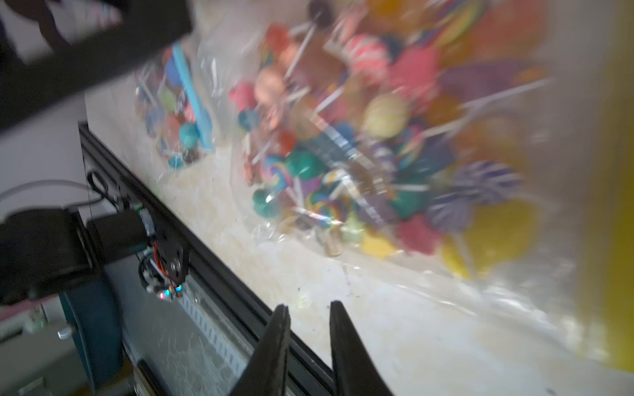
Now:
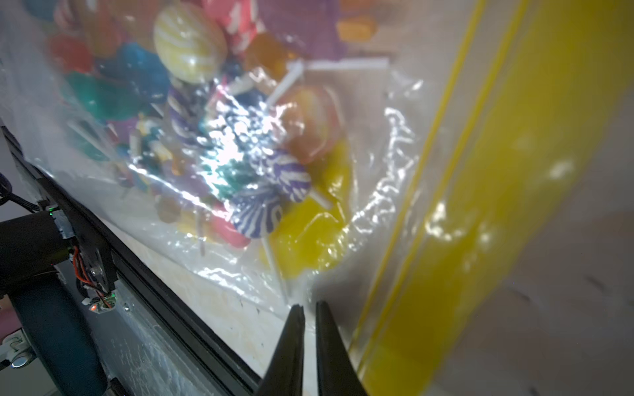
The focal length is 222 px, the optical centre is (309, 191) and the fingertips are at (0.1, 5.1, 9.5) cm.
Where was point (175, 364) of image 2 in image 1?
[240, 352]
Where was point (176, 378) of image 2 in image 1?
[234, 364]
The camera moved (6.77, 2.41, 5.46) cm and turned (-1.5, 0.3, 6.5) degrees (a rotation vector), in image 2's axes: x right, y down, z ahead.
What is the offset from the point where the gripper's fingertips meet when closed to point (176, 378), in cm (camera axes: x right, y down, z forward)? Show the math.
Same point in image 1: (234, 364)
Lens distortion: small
With the camera's turn undone = (234, 364) rotated by (1.5, -0.3, -6.5) degrees = (254, 362)
Disparity in x = 254 - 176 = 78 px
Pixels from centre = 254 - 309 = -55 px
Depth = (focal length * move right - pixels from centre * move ahead) / disparity = (222 * 6.77 - (-55) * 5.46) / 78 = (1502.94 - (-300.3)) / 78 = 1803.24 / 78 = 23.1 cm
Right of the camera ≈ -13.8 cm
Down from the camera ≈ 18.2 cm
Offset = (right, down, depth) - fingertips = (-13.8, 18.2, 23.1) - (0.1, 5.1, 9.5) = (-13.9, 13.1, 13.6) cm
If I closed now, would that point be between the fingertips? no
